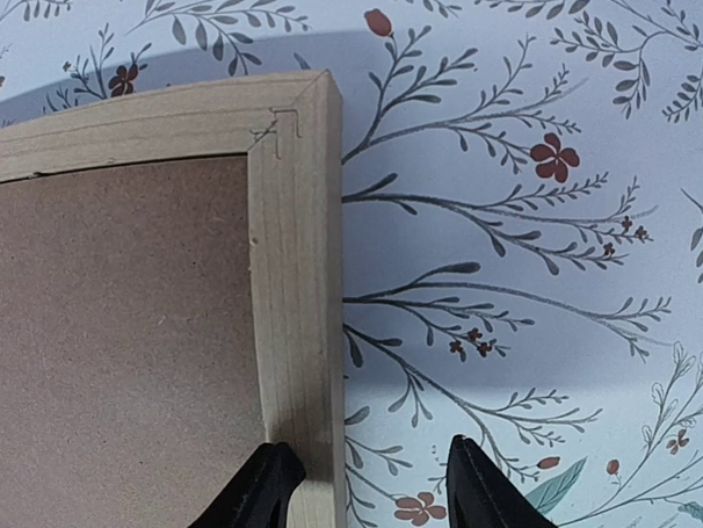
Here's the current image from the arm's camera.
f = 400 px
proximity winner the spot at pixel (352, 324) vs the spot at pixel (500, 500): The spot at pixel (500, 500)
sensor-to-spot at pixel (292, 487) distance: 9.4 centimeters
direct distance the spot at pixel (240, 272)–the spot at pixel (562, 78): 10.6 centimeters
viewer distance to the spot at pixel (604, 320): 10.6 centimeters
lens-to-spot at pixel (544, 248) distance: 10.5 centimeters
